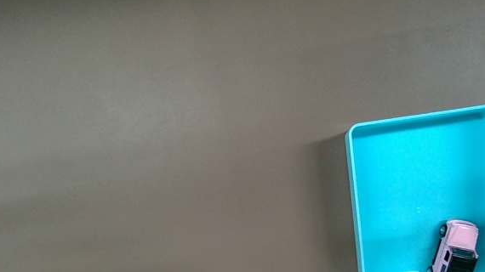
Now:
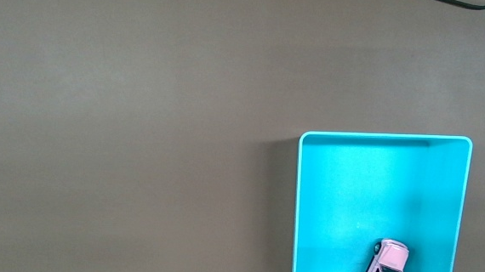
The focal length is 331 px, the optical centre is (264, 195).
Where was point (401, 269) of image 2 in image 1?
[473, 249]
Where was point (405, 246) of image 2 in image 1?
[473, 225]
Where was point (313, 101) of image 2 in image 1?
[354, 95]
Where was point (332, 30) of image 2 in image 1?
[361, 22]
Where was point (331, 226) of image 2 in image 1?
[391, 215]
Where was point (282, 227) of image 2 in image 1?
[341, 223]
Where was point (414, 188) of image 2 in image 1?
[473, 163]
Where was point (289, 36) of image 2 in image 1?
[321, 38]
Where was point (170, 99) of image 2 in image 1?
[217, 118]
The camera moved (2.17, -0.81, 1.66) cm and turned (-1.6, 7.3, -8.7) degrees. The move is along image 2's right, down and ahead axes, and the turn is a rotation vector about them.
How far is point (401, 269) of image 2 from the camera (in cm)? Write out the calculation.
Same point in image 1: (473, 249)
Lens distortion: small
Without the rotation = (473, 249) rotated by (1.6, -7.3, 8.7) degrees = (409, 262)
Disparity in x = 409 − 401 = 8 px, too small to triangulate
Depth ≈ 53.0 cm
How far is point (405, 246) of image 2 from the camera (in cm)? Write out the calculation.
Same point in image 1: (473, 225)
Lens distortion: small
Without the rotation = (473, 225) rotated by (1.6, -7.3, 8.7) degrees = (412, 240)
Disparity in x = 412 − 405 = 7 px, too small to triangulate
Depth ≈ 53.7 cm
